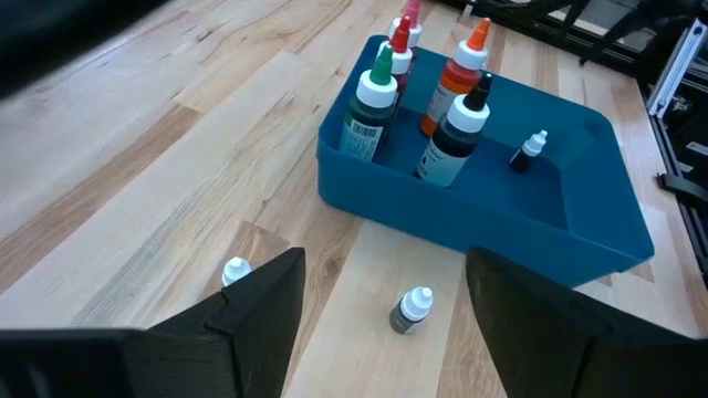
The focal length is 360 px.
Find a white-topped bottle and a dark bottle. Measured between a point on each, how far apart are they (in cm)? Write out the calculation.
White-topped bottle: pixel (237, 265), depth ~ 21.3 cm
Dark bottle: pixel (456, 138), depth ~ 26.6 cm
Offset across the image ~ 16.8 cm
Depth offset = 26.6 - 21.3 = 5.3 cm
Straight-line distance = sqrt(offset across the image**2 + depth offset**2) = sqrt(16.8**2 + 5.3**2) = 17.6 cm
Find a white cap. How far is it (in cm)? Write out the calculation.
Pixel: (416, 303)
Edges: (409, 319), (425, 287)
Size in pixels = sqrt((425 - 409)**2 + (319 - 287)**2) = 36 px
True size ~ 2.3 cm
Distance = focal length * true size / size in pixels = 360 * 2.3 / 36 = 23.0 cm
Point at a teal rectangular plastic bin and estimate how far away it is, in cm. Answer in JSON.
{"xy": [554, 216], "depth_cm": 35.8}
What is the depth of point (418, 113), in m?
0.407
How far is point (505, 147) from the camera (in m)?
0.400
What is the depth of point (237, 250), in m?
0.261
